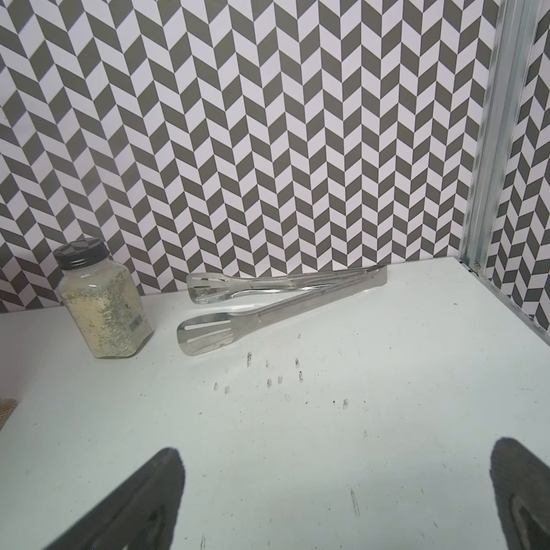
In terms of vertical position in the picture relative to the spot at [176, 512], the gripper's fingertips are further up.
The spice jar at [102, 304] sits 12 in from the gripper's fingertips.
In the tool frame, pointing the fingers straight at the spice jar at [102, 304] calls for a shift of 8 in left and 3 in down.
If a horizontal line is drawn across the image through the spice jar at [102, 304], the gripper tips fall below it.
